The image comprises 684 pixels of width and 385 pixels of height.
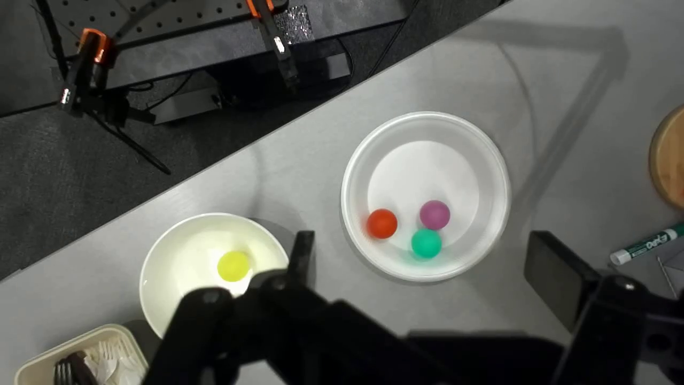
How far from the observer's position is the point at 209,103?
122.2 cm

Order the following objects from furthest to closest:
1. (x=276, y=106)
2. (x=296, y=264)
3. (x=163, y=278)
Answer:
1. (x=276, y=106)
2. (x=163, y=278)
3. (x=296, y=264)

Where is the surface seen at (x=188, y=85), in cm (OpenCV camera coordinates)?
(-49.6, -34.6, 125.8)

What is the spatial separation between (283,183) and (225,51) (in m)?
0.210

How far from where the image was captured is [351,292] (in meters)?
0.552

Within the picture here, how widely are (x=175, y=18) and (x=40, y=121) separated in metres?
1.080

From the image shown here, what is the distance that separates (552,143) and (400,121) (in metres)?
0.223

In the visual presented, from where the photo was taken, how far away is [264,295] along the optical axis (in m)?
0.112

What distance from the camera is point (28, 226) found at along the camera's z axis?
1333 millimetres

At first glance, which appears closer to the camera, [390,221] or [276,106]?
[390,221]

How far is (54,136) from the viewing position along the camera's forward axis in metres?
1.303

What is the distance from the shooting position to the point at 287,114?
4.345 ft

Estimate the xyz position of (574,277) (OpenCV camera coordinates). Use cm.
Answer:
(7.4, 2.7, 12.6)

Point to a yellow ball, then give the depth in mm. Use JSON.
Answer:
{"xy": [234, 267], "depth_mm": 496}

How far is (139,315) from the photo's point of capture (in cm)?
53.6

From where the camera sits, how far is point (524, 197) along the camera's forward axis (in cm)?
54.6

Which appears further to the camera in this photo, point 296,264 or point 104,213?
point 104,213

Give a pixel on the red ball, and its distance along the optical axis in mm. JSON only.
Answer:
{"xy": [382, 223], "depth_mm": 509}

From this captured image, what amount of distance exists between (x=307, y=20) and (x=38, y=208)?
4.131 ft
